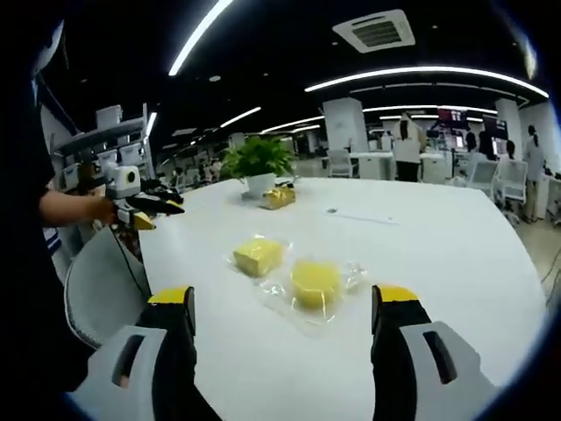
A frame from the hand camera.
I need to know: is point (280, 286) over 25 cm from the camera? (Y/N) Y.
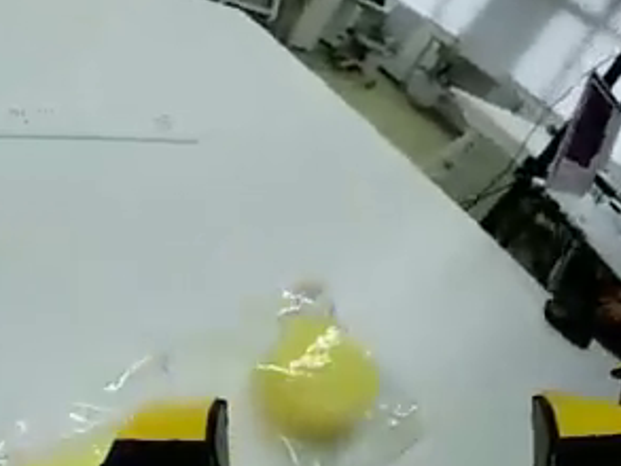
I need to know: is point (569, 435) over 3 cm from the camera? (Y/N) Y.
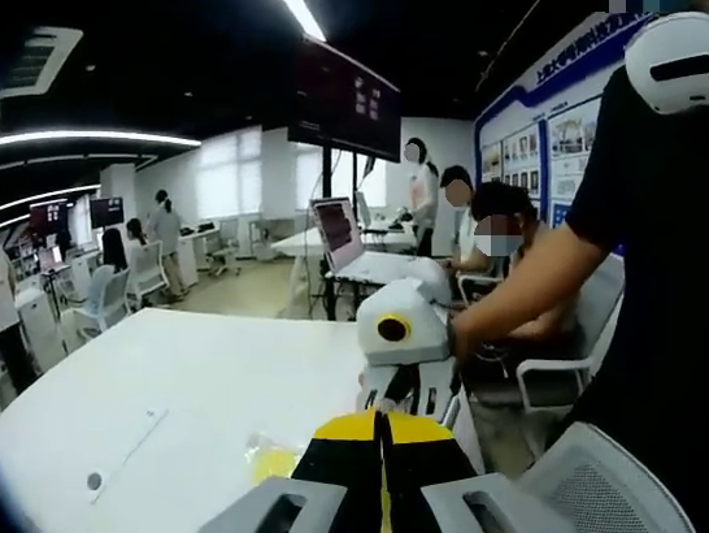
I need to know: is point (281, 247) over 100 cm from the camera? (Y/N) Y.
